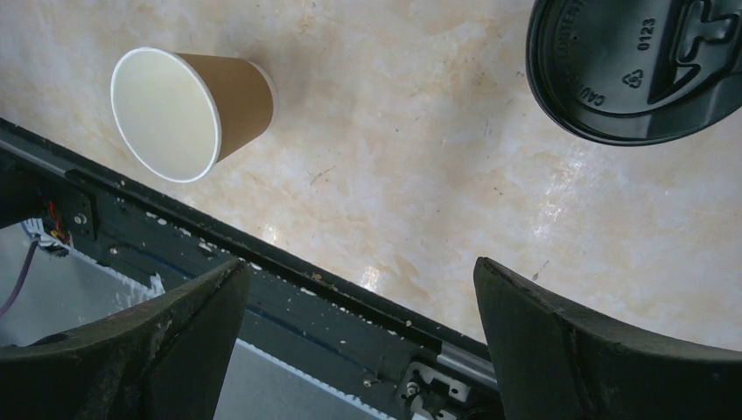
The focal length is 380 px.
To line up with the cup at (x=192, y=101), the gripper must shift left.
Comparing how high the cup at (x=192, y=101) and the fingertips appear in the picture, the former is higher.
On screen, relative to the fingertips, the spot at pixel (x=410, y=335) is lower.
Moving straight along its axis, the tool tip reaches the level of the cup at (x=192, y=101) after 12.3cm.
